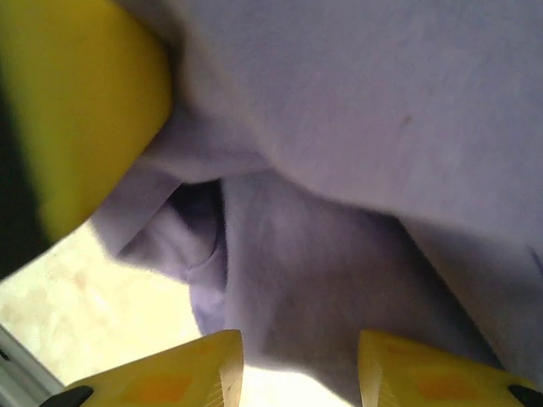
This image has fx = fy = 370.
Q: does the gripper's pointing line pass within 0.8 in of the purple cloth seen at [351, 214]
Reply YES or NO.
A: NO
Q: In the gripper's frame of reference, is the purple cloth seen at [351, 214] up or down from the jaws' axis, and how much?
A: up: 1.3 in
